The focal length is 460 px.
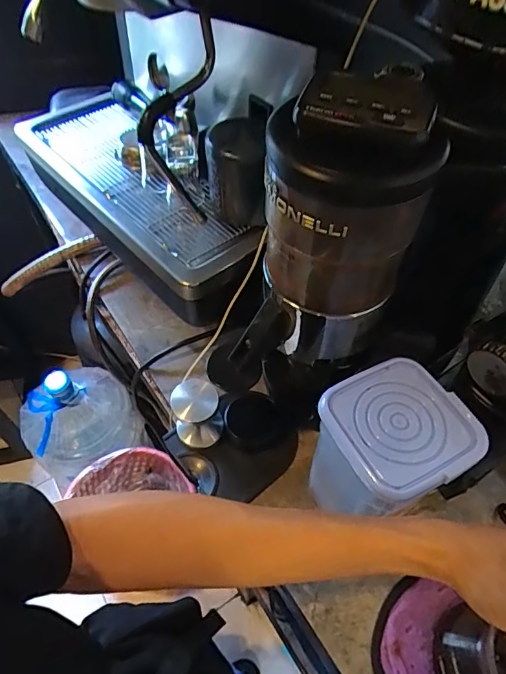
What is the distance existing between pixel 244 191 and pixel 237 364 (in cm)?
19.0

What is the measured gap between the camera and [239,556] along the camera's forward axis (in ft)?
0.96

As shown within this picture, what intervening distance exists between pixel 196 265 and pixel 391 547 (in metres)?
0.33

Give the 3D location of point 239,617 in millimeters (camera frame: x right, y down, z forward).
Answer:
(-38, 765, 1245)

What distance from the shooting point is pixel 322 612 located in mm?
454

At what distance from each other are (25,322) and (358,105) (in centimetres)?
156.6

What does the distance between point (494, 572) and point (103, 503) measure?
244mm

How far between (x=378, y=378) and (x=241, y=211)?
24.8 centimetres

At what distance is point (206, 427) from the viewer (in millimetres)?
547

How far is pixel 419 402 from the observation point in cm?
37.8

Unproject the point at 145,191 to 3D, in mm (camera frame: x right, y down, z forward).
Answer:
(-135, -182, 571)

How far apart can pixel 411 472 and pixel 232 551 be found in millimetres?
146

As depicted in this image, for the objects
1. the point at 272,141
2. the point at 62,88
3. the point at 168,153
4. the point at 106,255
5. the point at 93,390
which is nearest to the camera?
the point at 272,141

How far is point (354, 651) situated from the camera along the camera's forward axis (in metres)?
0.43

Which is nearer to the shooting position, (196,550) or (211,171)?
(196,550)

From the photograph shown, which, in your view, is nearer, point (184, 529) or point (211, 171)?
point (184, 529)

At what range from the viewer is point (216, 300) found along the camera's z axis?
1.644 feet

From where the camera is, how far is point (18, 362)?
167.0cm

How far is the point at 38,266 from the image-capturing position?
2.438ft

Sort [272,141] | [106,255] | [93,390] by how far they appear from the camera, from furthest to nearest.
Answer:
[93,390] → [106,255] → [272,141]

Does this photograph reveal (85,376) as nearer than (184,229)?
No

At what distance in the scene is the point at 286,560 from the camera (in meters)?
0.29

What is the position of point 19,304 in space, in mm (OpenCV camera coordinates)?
(-791, -109, 1548)
